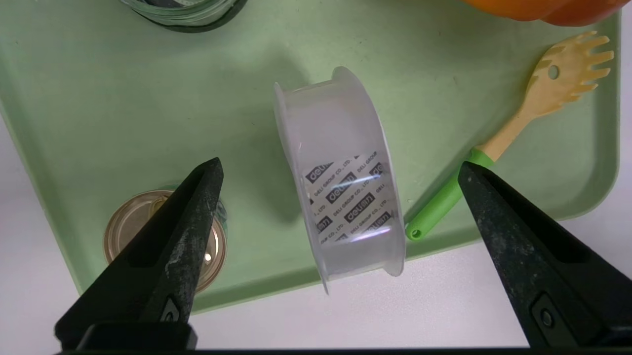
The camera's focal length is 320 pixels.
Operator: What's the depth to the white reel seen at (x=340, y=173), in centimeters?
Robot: 11.7
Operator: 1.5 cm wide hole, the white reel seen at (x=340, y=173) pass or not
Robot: no
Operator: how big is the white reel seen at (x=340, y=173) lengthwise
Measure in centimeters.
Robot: 8.1
